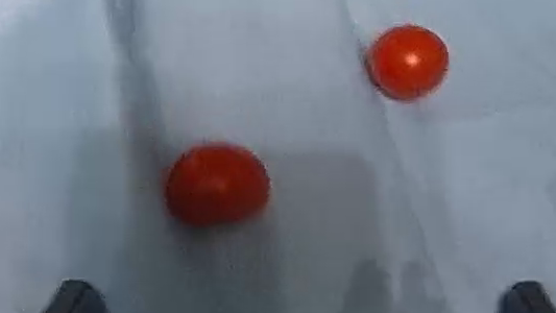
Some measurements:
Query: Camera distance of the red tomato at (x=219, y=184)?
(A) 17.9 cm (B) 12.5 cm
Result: (A) 17.9 cm
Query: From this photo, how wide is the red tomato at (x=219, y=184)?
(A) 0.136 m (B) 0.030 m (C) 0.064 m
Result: (B) 0.030 m
